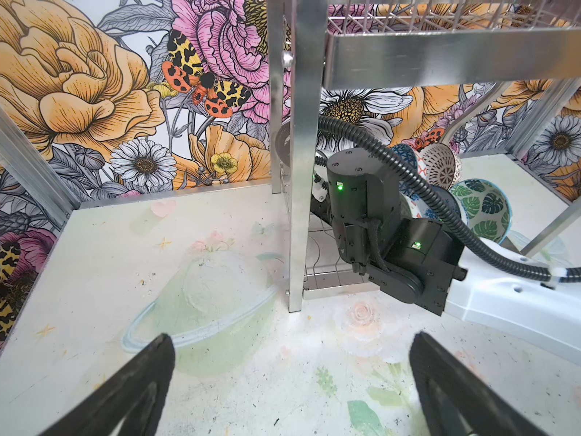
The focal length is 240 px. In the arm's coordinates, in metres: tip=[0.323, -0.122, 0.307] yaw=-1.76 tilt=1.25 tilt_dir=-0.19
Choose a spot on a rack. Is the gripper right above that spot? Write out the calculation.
Rack: at (417, 43)
Where the gripper would land: (287, 433)
Offset right in the image ≈ 0.077 m
Offset up in the image ≈ 0.144 m
Image right, in the arm's axes = (cos(yaw), sin(yaw)) = (cos(-1.76), sin(-1.76)) = (-0.188, -0.982)
Image up, in the arm's axes = (-sin(yaw), cos(yaw)) = (0.982, -0.188)
Move = offset right · image right + offset up · image up = 0.077 · (-0.188, -0.982) + 0.144 · (0.982, -0.188) = (0.127, -0.103) m
New position = tip + move = (0.323, -0.122) + (0.127, -0.103) = (0.450, -0.225) m
Distance to move = √(0.127² + (-0.103)²) = 0.164 m
Lined up (within 0.02 m)? 0.164 ≥ 0.02, so no
